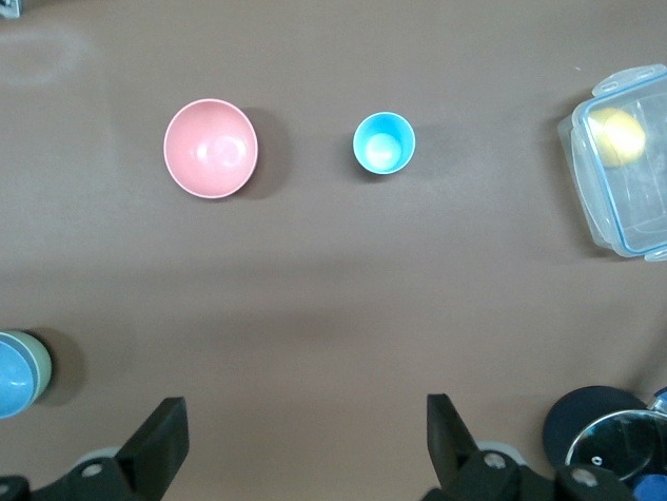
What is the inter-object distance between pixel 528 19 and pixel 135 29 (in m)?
0.570

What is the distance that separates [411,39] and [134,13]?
1.365ft

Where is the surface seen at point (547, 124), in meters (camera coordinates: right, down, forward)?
(0.298, -0.175, 0.563)

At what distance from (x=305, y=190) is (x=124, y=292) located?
0.337m

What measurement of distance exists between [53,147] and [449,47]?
625 mm

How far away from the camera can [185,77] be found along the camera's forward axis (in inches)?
24.07

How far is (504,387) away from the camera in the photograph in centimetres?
60.4

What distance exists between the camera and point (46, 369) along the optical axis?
25.50 inches

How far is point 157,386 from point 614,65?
82.9 cm

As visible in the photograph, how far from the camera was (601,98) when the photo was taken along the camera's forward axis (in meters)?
0.490

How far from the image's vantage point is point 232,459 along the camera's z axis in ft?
2.174

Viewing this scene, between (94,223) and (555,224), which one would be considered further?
(94,223)

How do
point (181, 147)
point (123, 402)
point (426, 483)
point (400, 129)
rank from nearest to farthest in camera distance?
point (400, 129) → point (181, 147) → point (426, 483) → point (123, 402)

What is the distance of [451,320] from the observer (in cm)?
60.2

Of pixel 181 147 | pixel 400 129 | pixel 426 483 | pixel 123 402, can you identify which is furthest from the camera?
pixel 123 402

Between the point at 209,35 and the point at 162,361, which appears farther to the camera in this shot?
the point at 162,361

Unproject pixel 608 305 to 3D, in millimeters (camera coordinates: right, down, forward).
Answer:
(394, 79, 576)

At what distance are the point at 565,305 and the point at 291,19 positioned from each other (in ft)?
1.877

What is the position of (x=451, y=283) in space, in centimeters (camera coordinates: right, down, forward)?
(17.3, 4.8, 59.7)

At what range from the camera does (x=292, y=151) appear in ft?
1.984

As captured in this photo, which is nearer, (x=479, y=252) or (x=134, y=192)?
(x=479, y=252)

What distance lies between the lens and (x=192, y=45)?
0.606 meters

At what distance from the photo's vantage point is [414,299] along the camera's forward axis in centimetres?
60.5
